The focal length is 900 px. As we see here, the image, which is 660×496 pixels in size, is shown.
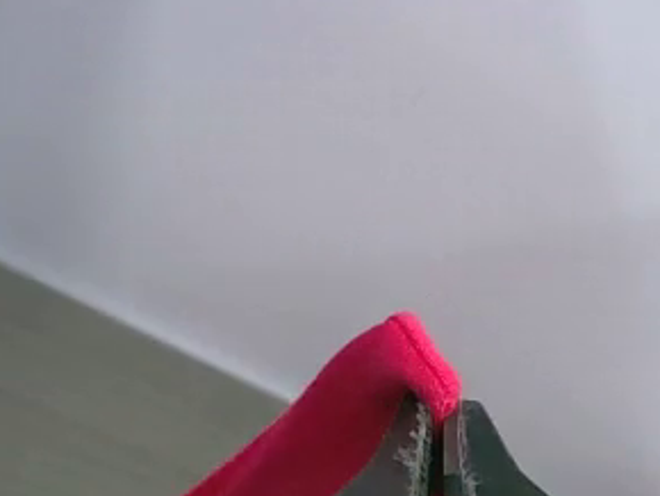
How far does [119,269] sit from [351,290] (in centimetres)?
24.2

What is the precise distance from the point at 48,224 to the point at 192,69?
0.755 ft

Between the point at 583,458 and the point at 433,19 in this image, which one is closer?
the point at 433,19

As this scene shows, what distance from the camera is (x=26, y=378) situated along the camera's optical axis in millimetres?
868

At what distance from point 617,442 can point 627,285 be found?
0.727 feet

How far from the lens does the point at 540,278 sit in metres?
0.926

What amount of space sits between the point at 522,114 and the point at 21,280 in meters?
0.534

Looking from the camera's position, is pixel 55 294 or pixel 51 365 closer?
pixel 51 365

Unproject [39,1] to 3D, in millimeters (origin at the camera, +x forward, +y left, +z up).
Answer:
(843, 251, 216)

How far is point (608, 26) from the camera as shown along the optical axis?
0.792 m

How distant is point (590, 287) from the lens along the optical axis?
3.040ft

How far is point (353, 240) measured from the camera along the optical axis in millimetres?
928

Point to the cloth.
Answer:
[331, 435]

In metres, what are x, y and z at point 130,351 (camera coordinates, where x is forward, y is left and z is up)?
(0.964, 0.204, -0.109)

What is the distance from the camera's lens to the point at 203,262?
958mm

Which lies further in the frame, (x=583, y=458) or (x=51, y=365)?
(x=583, y=458)

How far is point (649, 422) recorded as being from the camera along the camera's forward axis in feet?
3.304

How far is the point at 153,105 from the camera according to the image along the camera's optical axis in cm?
87.9
